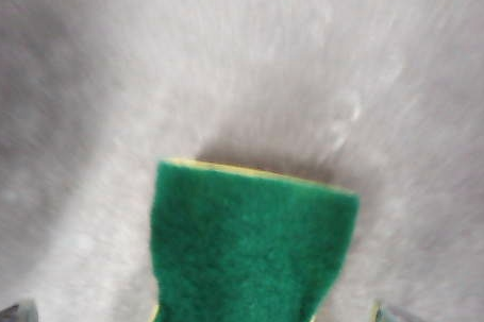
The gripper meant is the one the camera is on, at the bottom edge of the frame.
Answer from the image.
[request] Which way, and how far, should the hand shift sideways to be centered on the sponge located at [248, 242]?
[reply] right: 1.3 centimeters
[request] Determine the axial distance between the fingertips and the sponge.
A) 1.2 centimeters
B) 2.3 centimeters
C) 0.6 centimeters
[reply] B
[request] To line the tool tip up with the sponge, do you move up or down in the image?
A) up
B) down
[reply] A
